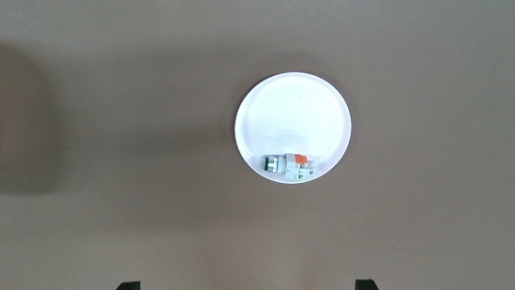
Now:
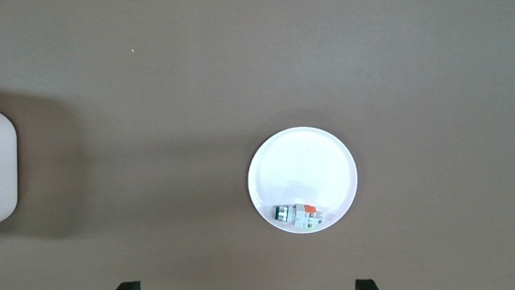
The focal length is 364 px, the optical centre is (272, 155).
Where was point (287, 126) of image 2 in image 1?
[276, 71]
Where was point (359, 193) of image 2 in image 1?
[353, 141]
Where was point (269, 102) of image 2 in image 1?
[255, 44]
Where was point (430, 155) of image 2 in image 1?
[429, 99]
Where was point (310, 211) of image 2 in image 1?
[301, 162]
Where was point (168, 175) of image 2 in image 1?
[148, 127]
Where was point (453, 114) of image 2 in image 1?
[458, 54]
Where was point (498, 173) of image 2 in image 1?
[499, 117]
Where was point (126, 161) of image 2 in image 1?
[101, 113]
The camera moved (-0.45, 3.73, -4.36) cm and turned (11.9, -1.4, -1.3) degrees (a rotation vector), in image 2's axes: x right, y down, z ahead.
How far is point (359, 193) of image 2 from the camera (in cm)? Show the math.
Match in image 1: (353, 141)
Lens distortion: small
Without the rotation = (353, 141) rotated by (-11.9, 1.4, 1.3) degrees = (363, 219)
Shift in y = 219 - 193 = 26 px
Pixels from centre = 219 - 155 = 64 px
Depth = (focal length × move down - pixels from centre × move ahead) / shift = (364 × 3.73 - 64 × (-4.36)) / 26 = (1357.72 - (-279.04)) / 26 = 1636.76 / 26 = 63.0 cm
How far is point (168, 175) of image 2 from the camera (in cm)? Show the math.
Match in image 1: (148, 127)
Lens distortion: small
Without the rotation = (148, 127) rotated by (-11.9, 1.4, 1.3) degrees = (157, 200)
Shift in y = 200 - 175 = 25 px
Pixels from centre = 200 - 155 = 45 px
Depth = (focal length × move down - pixels from centre × move ahead) / shift = (364 × 3.73 - 45 × (-4.36)) / 25 = (1357.72 - (-196.2)) / 25 = 1553.92 / 25 = 62.2 cm
